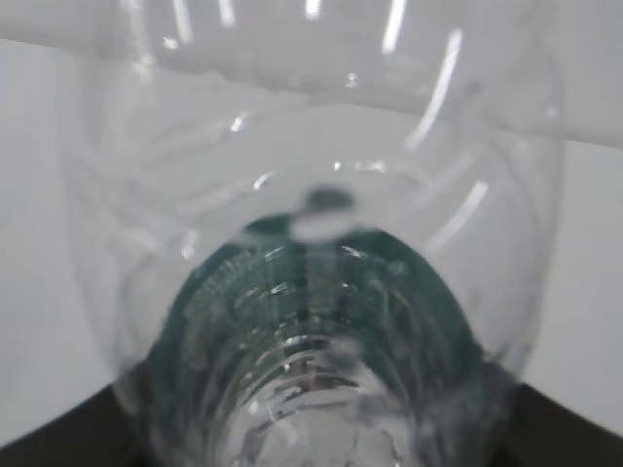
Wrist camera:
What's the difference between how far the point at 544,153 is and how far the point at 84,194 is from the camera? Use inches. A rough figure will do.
4 inches.
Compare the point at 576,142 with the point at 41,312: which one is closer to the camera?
The point at 41,312.
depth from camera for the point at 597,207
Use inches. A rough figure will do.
19 inches.
